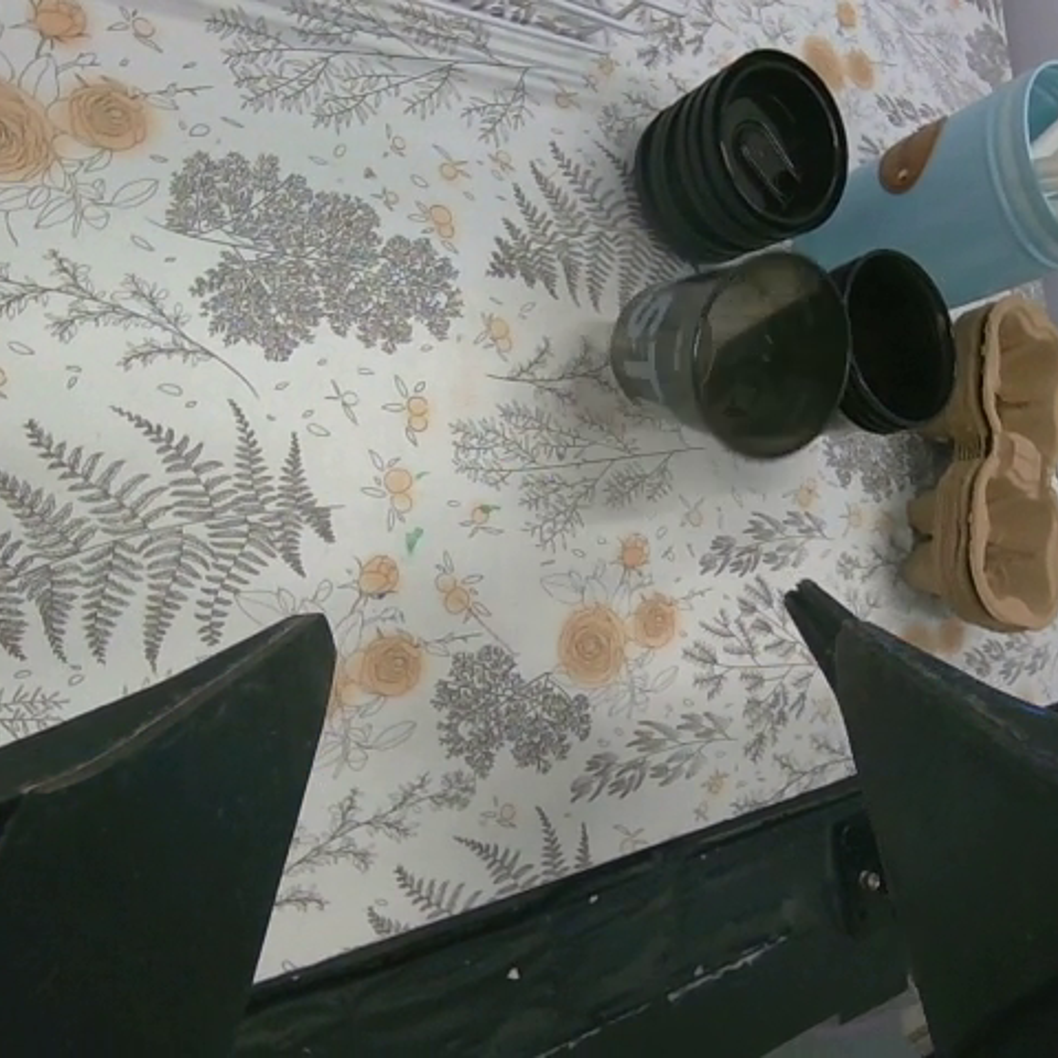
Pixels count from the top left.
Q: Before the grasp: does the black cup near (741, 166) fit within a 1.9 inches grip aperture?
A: no
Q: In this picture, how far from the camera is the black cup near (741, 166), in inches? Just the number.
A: 17.3
